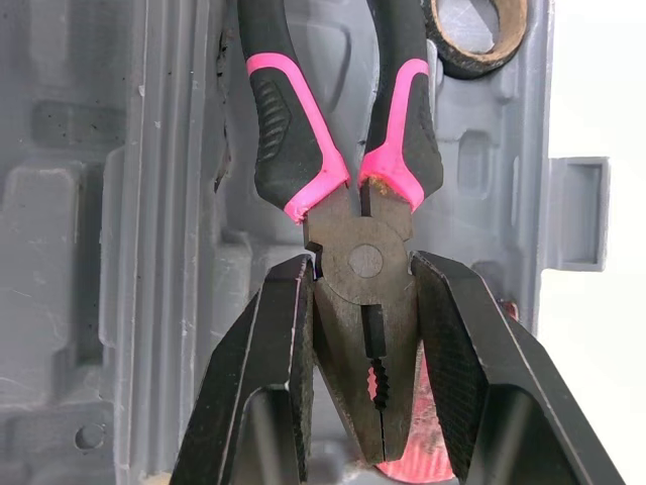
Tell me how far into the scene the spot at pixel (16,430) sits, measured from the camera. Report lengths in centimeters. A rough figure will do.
11 cm or so.

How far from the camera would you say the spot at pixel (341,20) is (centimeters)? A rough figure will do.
Maybe 13 cm.

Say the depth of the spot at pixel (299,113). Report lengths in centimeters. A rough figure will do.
Maybe 10 cm.

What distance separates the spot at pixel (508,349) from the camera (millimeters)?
61 mm, roughly.

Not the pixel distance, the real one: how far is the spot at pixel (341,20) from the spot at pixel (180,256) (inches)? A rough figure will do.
I get 4 in.

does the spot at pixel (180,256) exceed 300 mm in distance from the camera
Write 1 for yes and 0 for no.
0

